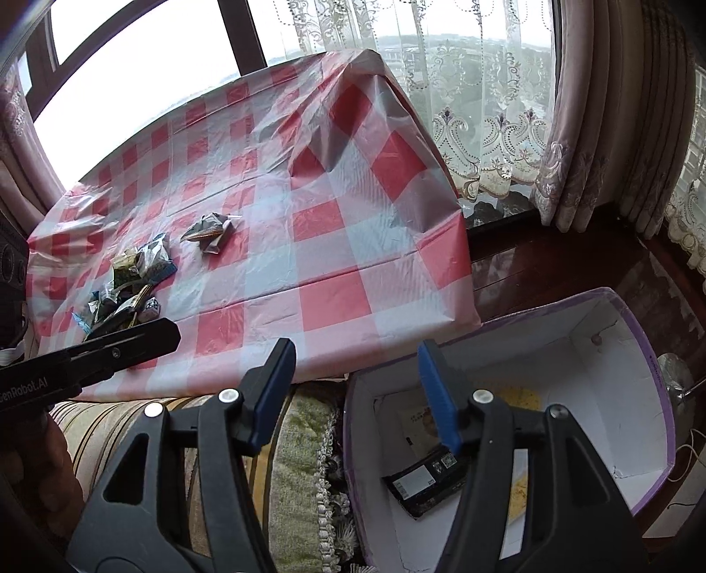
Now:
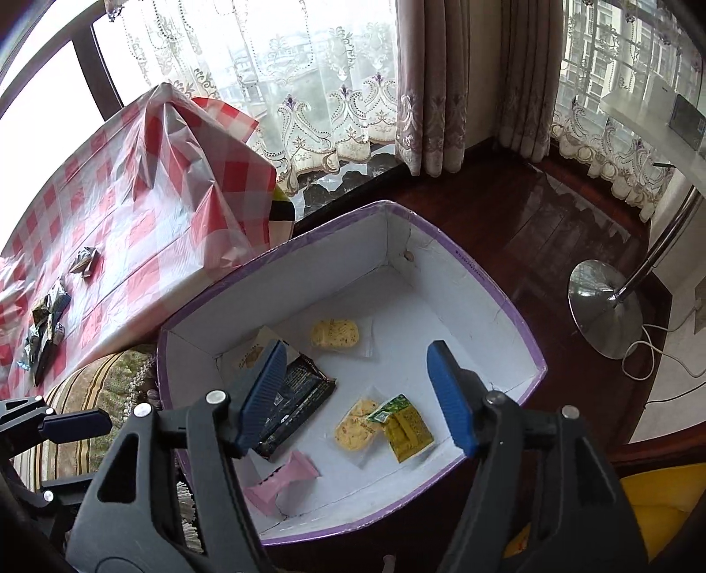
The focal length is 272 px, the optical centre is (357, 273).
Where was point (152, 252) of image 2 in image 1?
[348, 263]
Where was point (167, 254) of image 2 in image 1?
[379, 277]
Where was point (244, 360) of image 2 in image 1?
[420, 413]
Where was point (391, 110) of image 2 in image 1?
[535, 152]
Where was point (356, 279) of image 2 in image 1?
[540, 347]
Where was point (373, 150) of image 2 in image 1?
[509, 187]
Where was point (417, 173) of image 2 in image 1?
[547, 224]
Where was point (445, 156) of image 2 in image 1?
[576, 214]
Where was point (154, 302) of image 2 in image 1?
[368, 346]
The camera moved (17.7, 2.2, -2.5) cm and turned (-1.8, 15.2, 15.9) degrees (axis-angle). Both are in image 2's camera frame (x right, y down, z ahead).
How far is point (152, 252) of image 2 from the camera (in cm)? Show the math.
Same point in image 1: (348, 263)
Lens distortion: too large to triangulate
Depth ~ 26.7 cm
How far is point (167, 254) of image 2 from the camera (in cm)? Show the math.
Same point in image 1: (379, 277)
Lens distortion: too large to triangulate
Depth ~ 25.9 cm
